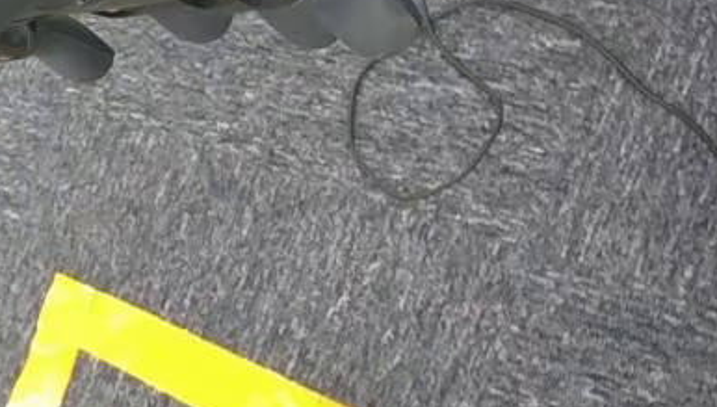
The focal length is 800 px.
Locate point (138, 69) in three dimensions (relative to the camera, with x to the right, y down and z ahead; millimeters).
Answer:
(-204, -124, 729)

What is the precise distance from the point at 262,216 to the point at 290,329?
0.319 ft

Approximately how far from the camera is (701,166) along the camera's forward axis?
0.58 metres

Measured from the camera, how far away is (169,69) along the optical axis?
2.359 feet

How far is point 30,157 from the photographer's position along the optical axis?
29.59 inches

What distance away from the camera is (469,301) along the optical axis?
606 millimetres

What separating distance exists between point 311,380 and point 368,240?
0.387 ft

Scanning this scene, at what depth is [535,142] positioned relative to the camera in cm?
61.6

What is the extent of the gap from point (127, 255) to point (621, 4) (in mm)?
435

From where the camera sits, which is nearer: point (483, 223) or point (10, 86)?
point (483, 223)

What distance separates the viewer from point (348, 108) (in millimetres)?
663

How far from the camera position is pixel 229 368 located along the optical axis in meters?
0.65

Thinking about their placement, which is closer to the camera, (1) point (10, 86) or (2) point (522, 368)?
(2) point (522, 368)

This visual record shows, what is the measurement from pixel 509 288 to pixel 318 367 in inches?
6.08

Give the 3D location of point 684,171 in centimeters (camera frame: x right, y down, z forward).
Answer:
(21.2, -1.9, 58.6)

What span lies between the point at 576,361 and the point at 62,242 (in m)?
0.45

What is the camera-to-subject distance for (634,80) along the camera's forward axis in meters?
0.60

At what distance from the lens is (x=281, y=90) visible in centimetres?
68.2

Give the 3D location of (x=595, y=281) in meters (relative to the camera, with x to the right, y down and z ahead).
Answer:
(0.158, 0.055, 0.587)

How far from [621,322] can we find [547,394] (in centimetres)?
6.9
